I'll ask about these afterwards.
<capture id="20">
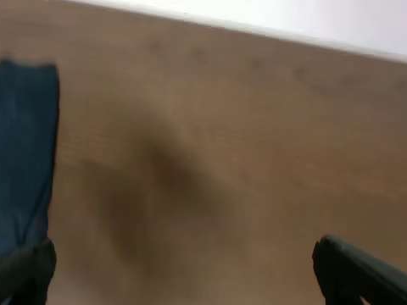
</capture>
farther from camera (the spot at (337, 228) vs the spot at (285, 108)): spot at (285, 108)
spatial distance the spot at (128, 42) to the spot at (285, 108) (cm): 30
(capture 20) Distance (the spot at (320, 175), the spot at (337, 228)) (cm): 8
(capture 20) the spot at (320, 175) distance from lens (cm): 44
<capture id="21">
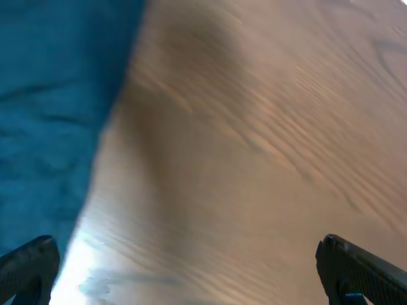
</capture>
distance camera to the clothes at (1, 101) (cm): 25
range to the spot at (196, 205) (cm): 32
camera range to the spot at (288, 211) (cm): 36
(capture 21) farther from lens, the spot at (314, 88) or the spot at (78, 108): spot at (314, 88)
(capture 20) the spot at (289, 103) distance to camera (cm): 50
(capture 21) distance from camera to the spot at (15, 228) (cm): 24
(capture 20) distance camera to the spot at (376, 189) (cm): 45
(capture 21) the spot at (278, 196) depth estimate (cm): 36
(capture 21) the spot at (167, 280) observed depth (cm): 31
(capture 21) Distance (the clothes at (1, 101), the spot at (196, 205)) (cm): 22
